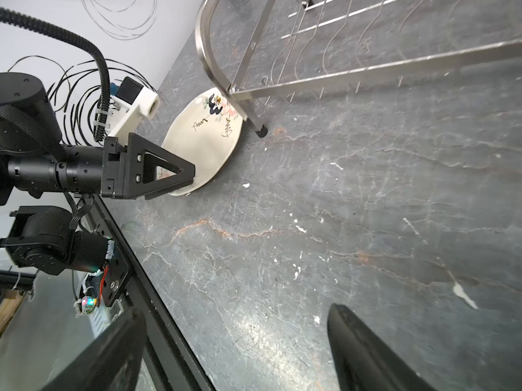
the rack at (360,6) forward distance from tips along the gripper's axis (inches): 12.7
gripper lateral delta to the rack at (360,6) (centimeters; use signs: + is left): -17.5
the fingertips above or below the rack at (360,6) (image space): below
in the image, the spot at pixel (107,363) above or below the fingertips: below
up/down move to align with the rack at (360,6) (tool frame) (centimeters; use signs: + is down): -14.8
